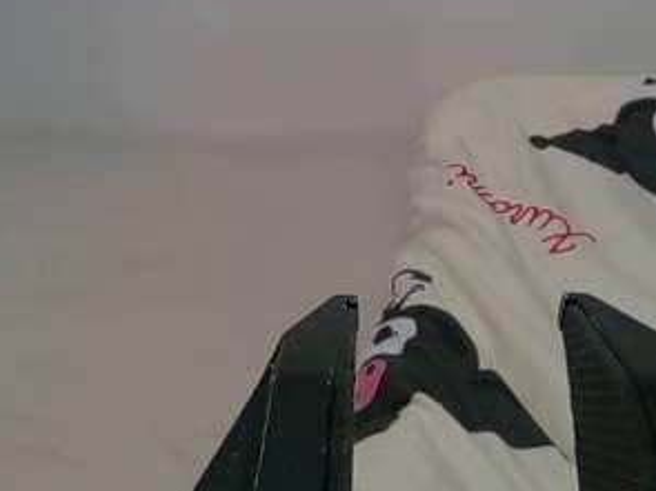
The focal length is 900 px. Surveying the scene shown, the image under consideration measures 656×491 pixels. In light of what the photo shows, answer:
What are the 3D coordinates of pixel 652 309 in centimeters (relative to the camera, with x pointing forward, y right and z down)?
(62.2, 22.9, 4.5)

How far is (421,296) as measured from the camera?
2.103 feet

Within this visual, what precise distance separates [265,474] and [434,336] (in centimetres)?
51.8

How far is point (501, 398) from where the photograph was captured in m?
0.54

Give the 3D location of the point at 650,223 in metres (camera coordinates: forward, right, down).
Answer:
(0.714, 0.262, -0.018)

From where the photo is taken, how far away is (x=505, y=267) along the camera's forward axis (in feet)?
2.19

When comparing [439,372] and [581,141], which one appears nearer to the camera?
[439,372]

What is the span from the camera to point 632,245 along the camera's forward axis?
69.1 centimetres

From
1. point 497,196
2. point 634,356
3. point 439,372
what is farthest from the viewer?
point 497,196

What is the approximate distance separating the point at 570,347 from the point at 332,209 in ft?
2.57

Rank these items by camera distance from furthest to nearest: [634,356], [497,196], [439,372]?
1. [497,196]
2. [439,372]
3. [634,356]

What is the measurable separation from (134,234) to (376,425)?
0.46 metres

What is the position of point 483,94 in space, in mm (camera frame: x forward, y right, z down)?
(877, 155, -150)

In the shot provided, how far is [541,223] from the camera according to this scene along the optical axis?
71.7 centimetres

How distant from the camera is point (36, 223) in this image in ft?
3.06

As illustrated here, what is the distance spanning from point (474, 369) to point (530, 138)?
1.042 feet

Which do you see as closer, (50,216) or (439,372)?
(439,372)

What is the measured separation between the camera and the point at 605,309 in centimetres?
10.3

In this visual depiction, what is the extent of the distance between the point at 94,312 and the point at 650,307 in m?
0.47

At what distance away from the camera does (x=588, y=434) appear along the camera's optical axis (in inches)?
4.02

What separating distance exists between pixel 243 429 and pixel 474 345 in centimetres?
51.5

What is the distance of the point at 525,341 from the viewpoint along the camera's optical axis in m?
0.59

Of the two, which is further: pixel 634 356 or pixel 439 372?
pixel 439 372
